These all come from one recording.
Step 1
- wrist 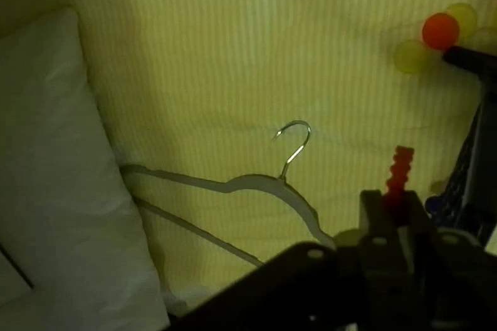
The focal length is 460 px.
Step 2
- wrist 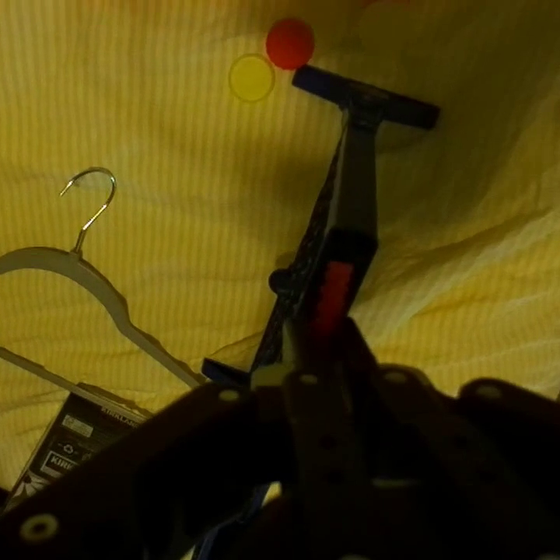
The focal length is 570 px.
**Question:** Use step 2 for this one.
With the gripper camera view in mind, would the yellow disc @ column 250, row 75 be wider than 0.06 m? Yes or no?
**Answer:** No.

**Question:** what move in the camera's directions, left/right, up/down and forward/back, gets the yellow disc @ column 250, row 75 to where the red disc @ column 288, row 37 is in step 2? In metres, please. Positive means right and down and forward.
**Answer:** [0.024, -0.019, -0.016]

